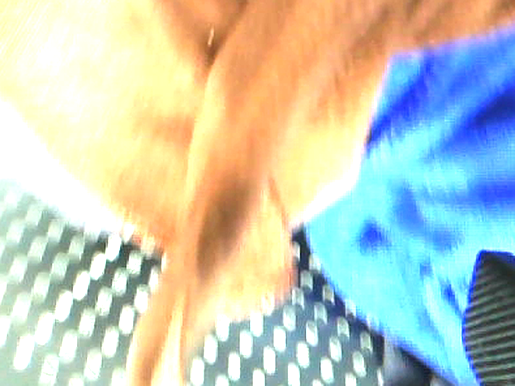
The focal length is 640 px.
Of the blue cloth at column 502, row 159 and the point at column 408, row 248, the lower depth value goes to the blue cloth at column 502, row 159.
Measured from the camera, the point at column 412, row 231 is 7.9 inches away.
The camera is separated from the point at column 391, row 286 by 8.4 inches.
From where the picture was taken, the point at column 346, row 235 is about 8.5 inches away.
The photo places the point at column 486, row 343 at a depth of 4.7 inches.
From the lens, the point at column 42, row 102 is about 7.2 inches away.
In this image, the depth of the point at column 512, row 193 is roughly 7.0 inches.
